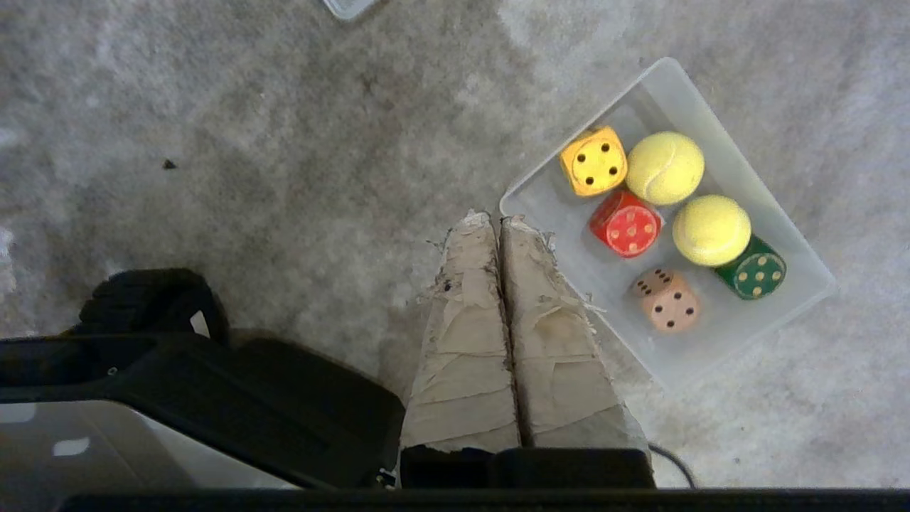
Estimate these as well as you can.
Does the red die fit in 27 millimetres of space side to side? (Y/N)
N
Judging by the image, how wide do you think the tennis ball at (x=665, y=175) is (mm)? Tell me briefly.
That'd be about 61 millimetres.
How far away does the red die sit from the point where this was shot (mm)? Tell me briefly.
402 millimetres or so.
